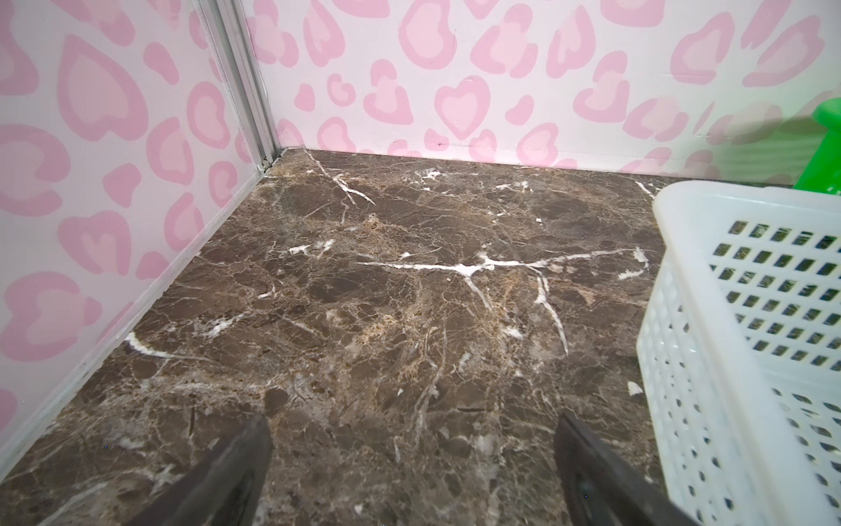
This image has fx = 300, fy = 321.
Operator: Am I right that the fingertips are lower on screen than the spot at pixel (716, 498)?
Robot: No.
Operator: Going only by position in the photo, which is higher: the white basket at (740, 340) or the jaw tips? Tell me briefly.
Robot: The white basket at (740, 340) is higher in the photo.
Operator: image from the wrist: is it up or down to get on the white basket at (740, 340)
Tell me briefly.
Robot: Needs to go up.
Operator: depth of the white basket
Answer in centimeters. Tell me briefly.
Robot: Around 10.2 cm.
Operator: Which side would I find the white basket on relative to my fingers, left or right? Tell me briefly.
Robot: Right, I think.
